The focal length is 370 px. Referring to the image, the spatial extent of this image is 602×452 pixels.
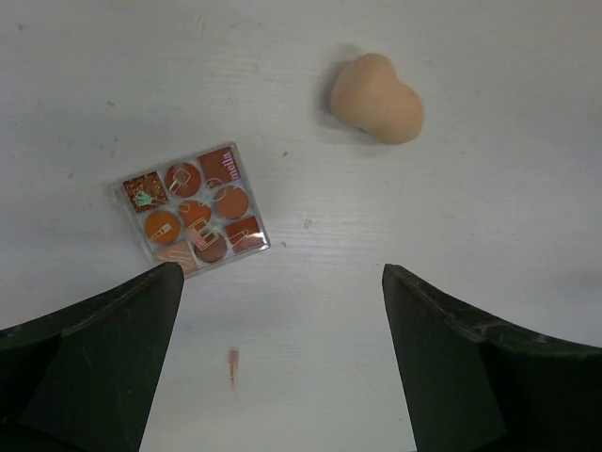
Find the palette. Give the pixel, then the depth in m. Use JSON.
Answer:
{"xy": [190, 209], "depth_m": 0.207}

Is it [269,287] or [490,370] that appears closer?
[490,370]

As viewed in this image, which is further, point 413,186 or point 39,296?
point 413,186

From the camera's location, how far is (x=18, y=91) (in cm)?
17.6

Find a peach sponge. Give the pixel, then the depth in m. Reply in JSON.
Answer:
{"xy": [376, 98], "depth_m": 0.185}

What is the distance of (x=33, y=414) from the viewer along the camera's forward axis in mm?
68

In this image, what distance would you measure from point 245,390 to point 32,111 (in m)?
0.210

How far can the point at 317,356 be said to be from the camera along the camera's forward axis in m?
0.263

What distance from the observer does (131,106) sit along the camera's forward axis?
0.621ft

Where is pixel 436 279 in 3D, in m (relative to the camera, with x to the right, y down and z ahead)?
(0.105, 0.036, 0.270)

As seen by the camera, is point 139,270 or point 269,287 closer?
point 139,270

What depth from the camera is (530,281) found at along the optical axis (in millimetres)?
293

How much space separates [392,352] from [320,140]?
0.169 m

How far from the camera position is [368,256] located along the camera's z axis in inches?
9.83

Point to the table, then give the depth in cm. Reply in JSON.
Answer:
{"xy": [489, 217], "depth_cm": 26.5}

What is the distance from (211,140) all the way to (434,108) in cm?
13.9

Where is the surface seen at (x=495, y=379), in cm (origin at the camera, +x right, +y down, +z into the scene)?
(3.6, 2.7, 6.6)

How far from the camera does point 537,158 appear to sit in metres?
0.261

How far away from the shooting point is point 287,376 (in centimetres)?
26.2

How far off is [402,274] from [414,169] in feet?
0.433
